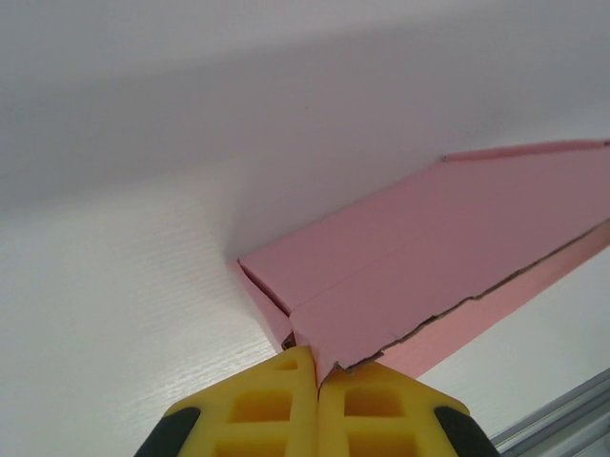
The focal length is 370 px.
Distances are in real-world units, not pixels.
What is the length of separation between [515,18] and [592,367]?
27.3cm

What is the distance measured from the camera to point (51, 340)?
0.179 meters

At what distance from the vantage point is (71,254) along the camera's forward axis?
178 mm

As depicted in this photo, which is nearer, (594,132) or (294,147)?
(294,147)

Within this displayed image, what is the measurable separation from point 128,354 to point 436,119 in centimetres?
22.3

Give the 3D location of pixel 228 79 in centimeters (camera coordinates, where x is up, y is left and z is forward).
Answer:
(7.8, 3.9, 19.5)

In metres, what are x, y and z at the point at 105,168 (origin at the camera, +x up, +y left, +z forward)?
(0.029, 0.095, 0.180)

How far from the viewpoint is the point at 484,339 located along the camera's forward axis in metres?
0.261

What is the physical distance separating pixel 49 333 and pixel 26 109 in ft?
0.345

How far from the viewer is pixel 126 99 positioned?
181 mm

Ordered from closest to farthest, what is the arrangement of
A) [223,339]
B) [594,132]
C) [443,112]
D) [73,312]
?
[73,312]
[223,339]
[443,112]
[594,132]

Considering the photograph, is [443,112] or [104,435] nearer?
[104,435]

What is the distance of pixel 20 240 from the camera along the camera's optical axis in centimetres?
17.1

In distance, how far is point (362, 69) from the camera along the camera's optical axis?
0.217 meters

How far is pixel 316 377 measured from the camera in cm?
7.5

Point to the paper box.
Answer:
[448, 238]

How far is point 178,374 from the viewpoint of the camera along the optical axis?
0.652 ft

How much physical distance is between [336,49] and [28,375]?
0.232 metres
